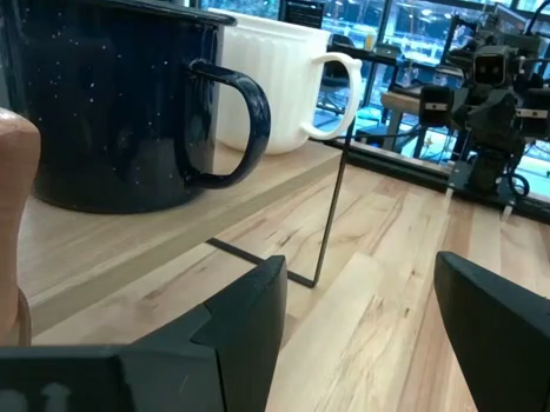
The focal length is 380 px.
Q: You're trying to reach the white mug seen at (275, 51). Move left or right?
A: Left.
Q: How far laterally do the gripper fingers have to travel to be aligned with the dark mug seen at (112, 52)?
A: 3.5 inches to the left.
Q: Along the line the hand is pointing, how far ahead of the fingertips does the dark mug seen at (112, 52) lie?
A: Roughly 2.1 inches.
Q: Would the white mug seen at (275, 51) remain out ahead of the end effector after it moves 14 inches forward?
A: No.
Q: As the gripper's camera sees it, which way, up or down, to aim at the white mug seen at (275, 51)?
A: Up.
Q: Tell me whether the hand should shift up or down, as the wrist camera sees it, to point at the dark mug seen at (112, 52).
A: Up.
